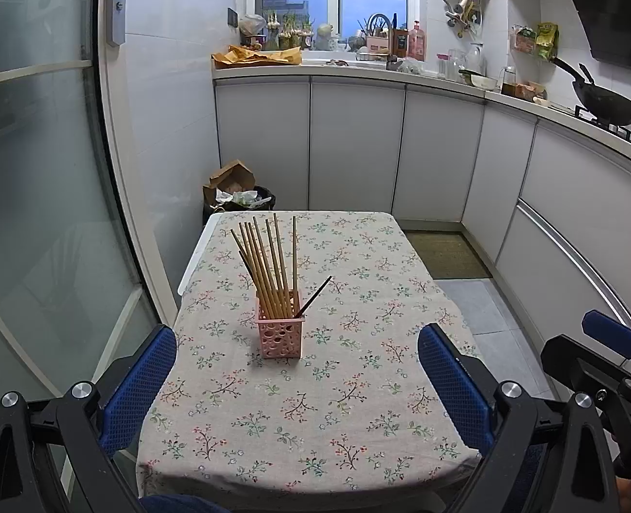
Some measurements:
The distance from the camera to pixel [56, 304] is 24.3 cm.
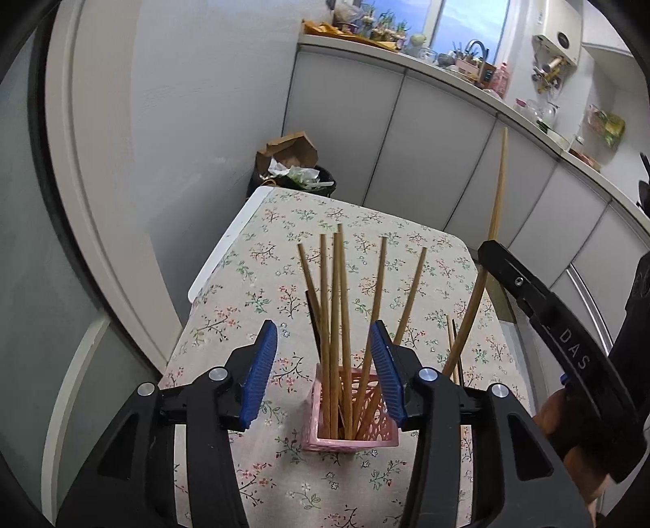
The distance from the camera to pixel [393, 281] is 46.4 cm.
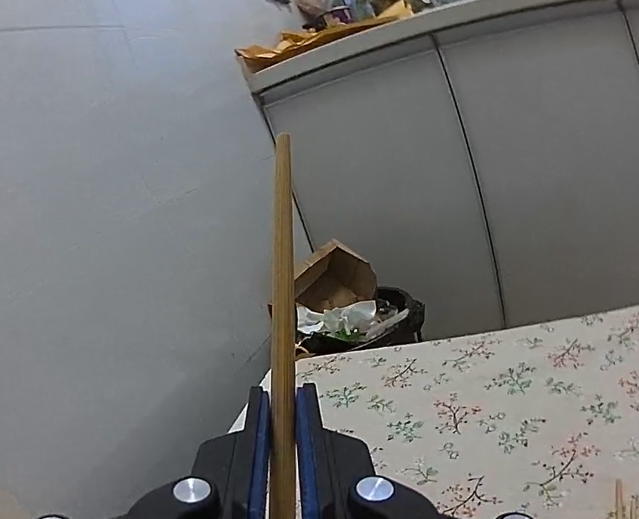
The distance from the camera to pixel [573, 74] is 73.3 cm.
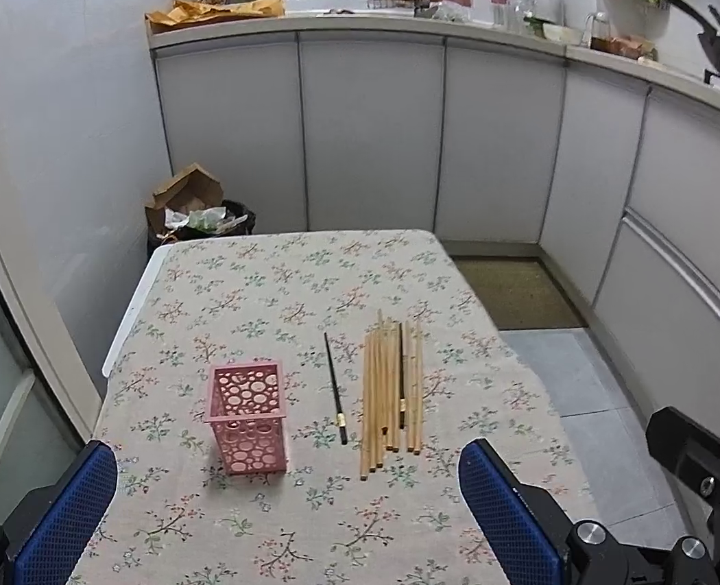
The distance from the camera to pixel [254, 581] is 31.6 cm.
